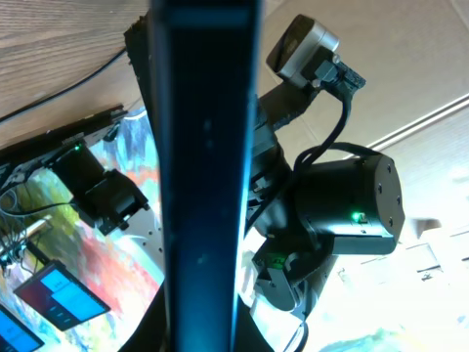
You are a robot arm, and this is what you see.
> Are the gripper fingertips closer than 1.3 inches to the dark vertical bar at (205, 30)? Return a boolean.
False
